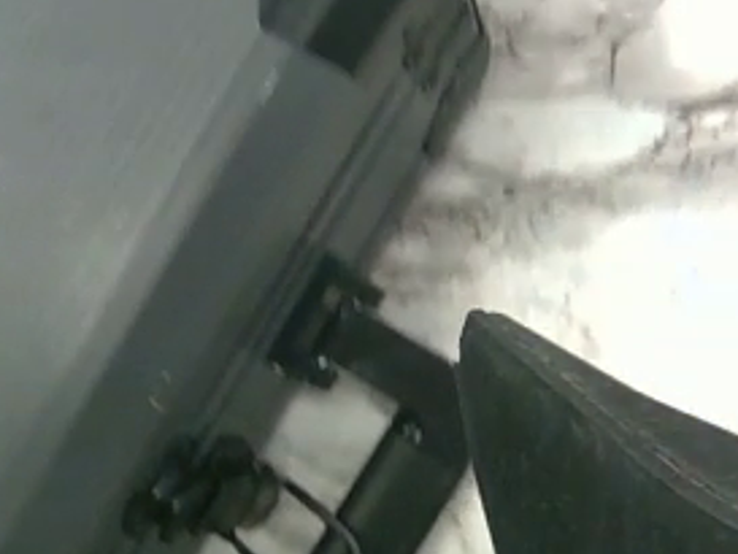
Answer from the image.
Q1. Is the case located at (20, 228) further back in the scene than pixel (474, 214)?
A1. Nope

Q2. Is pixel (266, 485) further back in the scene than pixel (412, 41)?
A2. Yep

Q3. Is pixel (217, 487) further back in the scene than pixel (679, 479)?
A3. Yep

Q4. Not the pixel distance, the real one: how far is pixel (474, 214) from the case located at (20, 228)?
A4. 144 mm

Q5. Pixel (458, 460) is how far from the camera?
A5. 320 mm

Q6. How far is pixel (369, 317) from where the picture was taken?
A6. 312 mm

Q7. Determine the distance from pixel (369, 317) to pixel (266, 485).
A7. 62 mm

